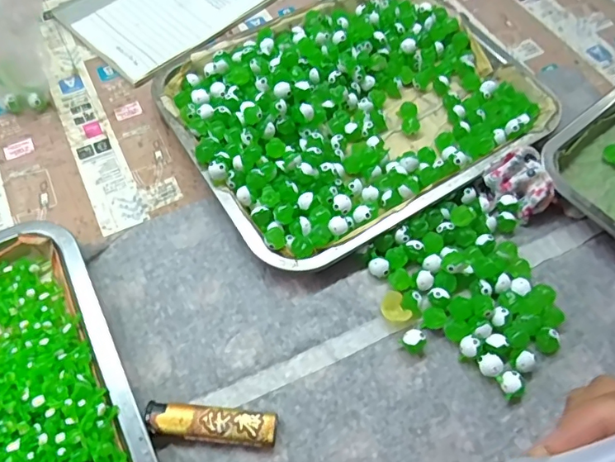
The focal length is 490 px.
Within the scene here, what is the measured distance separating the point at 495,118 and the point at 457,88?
5.1cm

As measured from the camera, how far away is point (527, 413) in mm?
320

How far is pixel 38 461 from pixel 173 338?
3.98 inches

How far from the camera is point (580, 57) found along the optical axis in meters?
0.48

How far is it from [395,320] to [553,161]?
181mm

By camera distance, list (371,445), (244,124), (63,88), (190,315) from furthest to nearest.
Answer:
(63,88) > (244,124) > (190,315) > (371,445)

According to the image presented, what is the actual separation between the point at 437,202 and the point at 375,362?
0.13 meters

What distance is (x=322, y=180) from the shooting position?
1.265 feet

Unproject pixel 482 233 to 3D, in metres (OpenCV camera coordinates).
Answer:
(0.134, 0.002, 0.380)

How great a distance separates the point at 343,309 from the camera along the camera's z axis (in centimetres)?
35.2

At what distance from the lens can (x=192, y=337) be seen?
1.105ft

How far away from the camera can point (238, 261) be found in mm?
367

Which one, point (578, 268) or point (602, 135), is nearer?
point (578, 268)

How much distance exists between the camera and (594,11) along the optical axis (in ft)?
1.65

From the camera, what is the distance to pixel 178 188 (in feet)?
1.30

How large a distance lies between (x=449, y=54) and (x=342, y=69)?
0.358 feet

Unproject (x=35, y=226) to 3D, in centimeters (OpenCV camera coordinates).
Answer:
(-19.5, -0.3, 35.0)

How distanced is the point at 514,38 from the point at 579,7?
8.5 cm

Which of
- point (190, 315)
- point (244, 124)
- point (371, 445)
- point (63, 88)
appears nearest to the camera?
point (371, 445)

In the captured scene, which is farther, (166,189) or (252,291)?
(166,189)

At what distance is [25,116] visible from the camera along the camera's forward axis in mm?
427

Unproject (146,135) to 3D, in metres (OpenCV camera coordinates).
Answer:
(-0.140, -0.083, 0.422)
